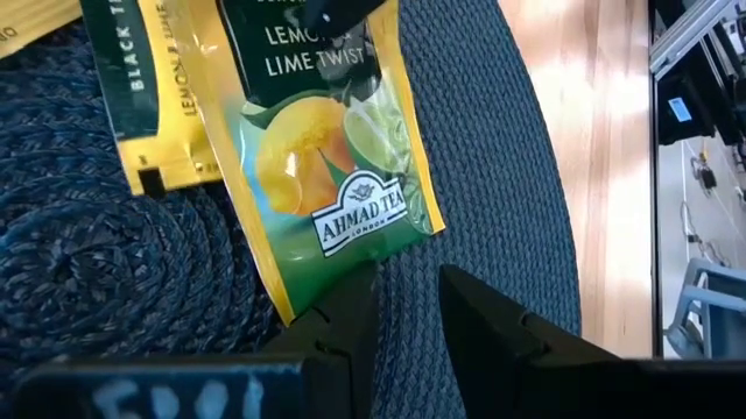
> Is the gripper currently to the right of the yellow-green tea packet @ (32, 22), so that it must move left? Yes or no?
Yes
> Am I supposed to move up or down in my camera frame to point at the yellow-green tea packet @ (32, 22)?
Up
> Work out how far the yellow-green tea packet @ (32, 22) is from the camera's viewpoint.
62 mm
